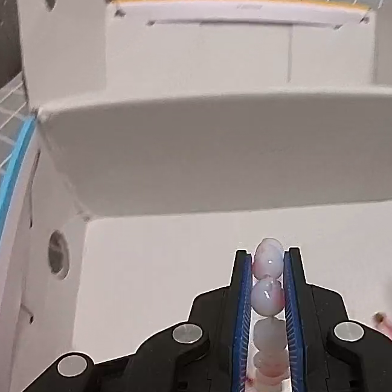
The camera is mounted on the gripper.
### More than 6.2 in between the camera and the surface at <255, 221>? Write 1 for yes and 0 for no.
1

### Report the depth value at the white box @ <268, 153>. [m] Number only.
0.253

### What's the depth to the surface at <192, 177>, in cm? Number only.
27.1

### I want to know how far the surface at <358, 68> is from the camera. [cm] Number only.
41.6

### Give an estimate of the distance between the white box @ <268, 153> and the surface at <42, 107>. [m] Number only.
0.156

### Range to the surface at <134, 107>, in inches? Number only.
8.7

